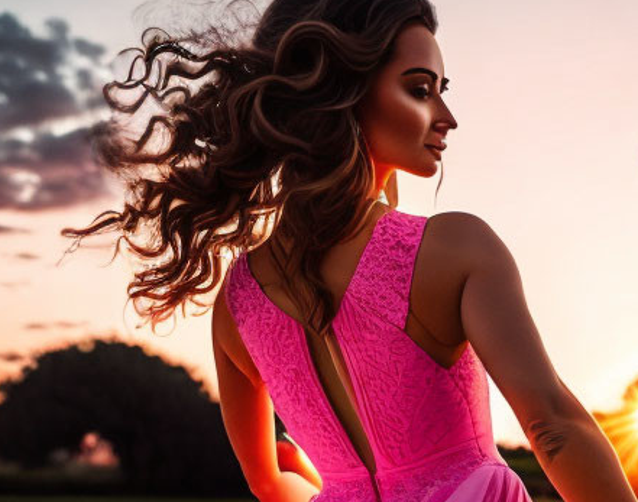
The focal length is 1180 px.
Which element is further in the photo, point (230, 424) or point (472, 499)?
point (230, 424)

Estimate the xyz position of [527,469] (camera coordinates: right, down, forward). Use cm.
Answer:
(252, 264, 1409)

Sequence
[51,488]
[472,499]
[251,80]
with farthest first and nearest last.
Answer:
[51,488] > [251,80] > [472,499]

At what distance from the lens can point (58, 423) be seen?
16.7 metres

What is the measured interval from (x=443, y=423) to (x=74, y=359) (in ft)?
53.9

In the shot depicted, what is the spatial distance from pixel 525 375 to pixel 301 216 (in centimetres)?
39

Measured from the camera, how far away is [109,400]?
17.2 meters

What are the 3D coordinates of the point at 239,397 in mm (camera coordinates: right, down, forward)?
(-130, 239, 1936)

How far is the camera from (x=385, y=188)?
1.81 m

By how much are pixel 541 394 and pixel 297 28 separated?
61 centimetres

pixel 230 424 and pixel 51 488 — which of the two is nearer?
pixel 230 424

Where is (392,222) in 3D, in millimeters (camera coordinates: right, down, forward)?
(97, -38, 1547)

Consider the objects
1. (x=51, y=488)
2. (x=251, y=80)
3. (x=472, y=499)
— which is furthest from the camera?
(x=51, y=488)

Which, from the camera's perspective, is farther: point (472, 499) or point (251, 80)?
point (251, 80)

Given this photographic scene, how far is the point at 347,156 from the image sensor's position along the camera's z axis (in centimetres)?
162

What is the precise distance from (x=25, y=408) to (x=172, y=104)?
613 inches

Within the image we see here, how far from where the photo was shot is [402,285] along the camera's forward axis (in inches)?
58.9

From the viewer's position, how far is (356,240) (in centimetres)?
159

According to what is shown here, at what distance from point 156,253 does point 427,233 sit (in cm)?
53

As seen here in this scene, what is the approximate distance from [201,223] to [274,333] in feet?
0.78

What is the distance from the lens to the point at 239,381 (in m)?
1.93

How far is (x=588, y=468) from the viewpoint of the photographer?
1.37 meters

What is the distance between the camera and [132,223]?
6.27 feet
